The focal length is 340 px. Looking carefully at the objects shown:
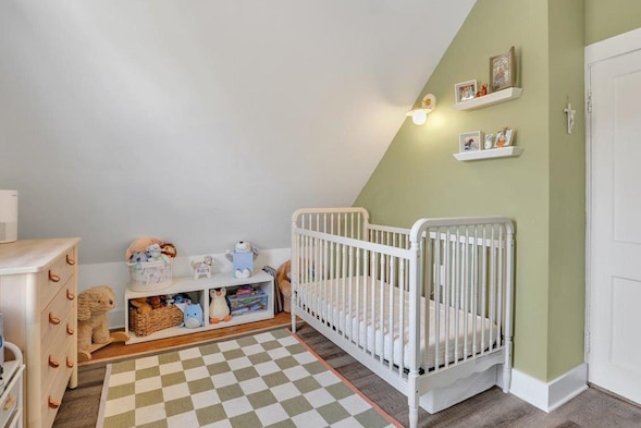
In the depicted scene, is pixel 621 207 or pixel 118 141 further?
pixel 118 141

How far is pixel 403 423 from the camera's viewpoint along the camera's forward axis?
169 cm

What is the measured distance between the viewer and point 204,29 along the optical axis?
1.84 metres

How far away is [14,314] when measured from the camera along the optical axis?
1301 mm

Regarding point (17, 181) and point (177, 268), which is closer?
point (17, 181)

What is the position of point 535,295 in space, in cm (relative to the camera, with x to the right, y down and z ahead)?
(118, 45, 184)

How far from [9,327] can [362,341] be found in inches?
61.8

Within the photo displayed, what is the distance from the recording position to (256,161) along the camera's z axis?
2678 millimetres

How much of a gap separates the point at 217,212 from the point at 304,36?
1641 mm

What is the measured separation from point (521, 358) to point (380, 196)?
167cm

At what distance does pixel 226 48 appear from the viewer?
1.95 metres

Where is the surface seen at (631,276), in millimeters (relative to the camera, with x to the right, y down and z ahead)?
(1675, 335, 1809)

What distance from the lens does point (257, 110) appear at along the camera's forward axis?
2314 millimetres

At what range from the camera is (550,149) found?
1775mm

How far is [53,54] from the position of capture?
5.76ft

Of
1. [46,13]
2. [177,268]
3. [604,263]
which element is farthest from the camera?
[177,268]

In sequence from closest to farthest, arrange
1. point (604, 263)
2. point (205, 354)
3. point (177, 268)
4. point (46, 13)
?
point (46, 13), point (604, 263), point (205, 354), point (177, 268)

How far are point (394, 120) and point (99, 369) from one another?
2753 millimetres

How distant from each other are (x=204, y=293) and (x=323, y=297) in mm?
1179

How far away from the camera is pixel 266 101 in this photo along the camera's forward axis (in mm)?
2282

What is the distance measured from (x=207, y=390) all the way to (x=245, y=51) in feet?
6.45

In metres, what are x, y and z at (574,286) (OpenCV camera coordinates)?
(1.44, 0.42, 1.92)
